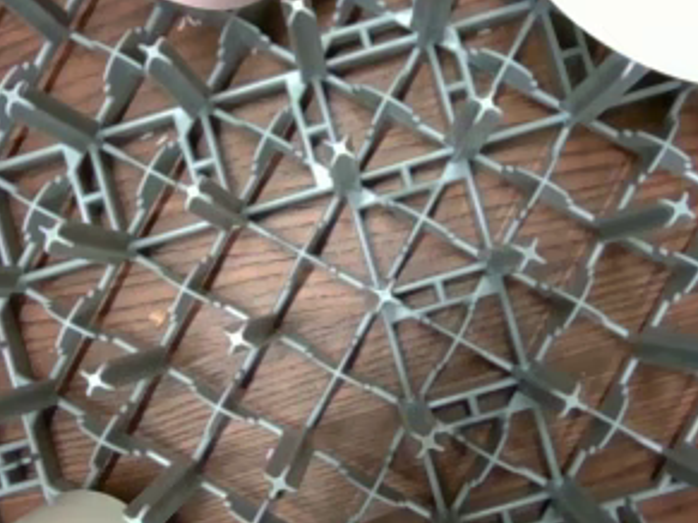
- please estimate depth for the surface at [591, 262]
Reply in plain English.
- The surface at [591, 262] appears at a camera distance of 34.6 cm.
- Determine whether the surface at [183, 87] or the surface at [334, 5] is closer to the camera. Reply in plain English.
- In the depth comparison of the surface at [183, 87] and the surface at [334, 5], the closer one is the surface at [183, 87].
- What depth would a depth sensor at the camera report for the surface at [29, 245]? Reply in plain English.
- In camera coordinates, the surface at [29, 245] has a depth of 35.1 cm.
- Does the camera see the surface at [277, 473] from a shorter distance than the surface at [641, 325]?
- Yes.
- Give the depth of the surface at [339, 478] relative to the camera. Reply in plain English.
- In camera coordinates, the surface at [339, 478] has a depth of 35.1 cm.
- Say how far the surface at [183, 87] is from the surface at [334, 5]. Reply in plain English.
- distance from the surface at [183, 87] to the surface at [334, 5] is roughly 8.9 cm
- how far away is the surface at [339, 478] from the surface at [277, 473]
Reply in plain English.
- A straight line from the surface at [277, 473] to the surface at [339, 478] would be 6.3 cm long.
